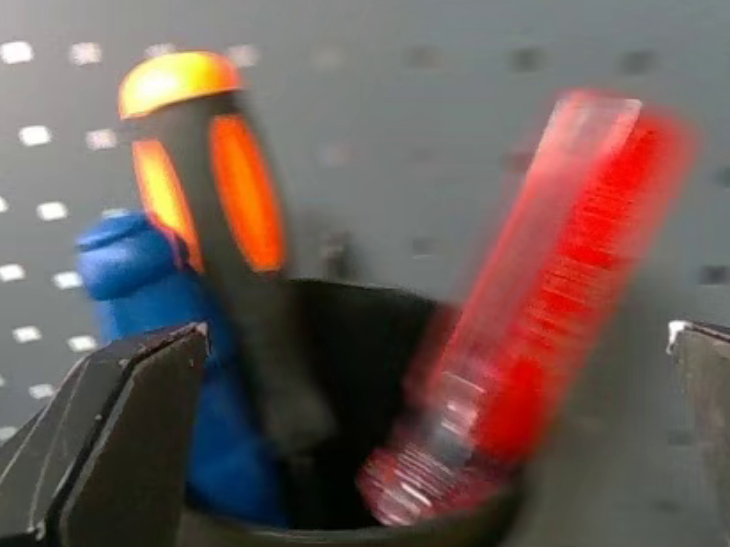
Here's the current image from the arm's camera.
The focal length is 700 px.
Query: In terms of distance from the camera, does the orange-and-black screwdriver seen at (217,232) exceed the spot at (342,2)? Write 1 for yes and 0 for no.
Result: 0
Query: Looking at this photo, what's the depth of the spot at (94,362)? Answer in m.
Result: 0.082
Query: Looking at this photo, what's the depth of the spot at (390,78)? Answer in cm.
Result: 18.9
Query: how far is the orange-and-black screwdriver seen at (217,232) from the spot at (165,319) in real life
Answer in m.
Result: 0.020
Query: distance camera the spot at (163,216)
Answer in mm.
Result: 142
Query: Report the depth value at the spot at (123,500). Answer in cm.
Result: 7.3
